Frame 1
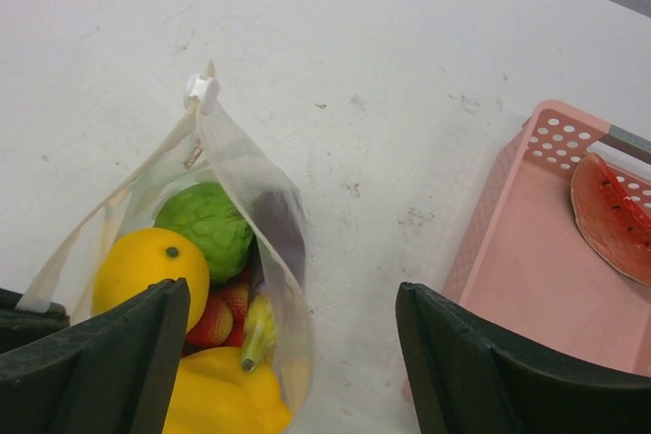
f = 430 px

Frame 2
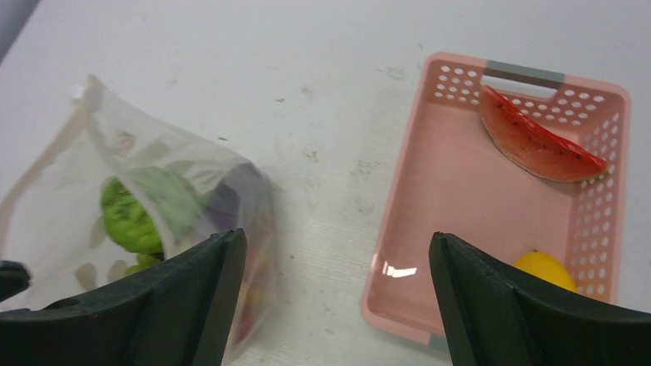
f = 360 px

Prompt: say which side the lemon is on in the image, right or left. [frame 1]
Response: left

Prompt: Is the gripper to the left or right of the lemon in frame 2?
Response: left

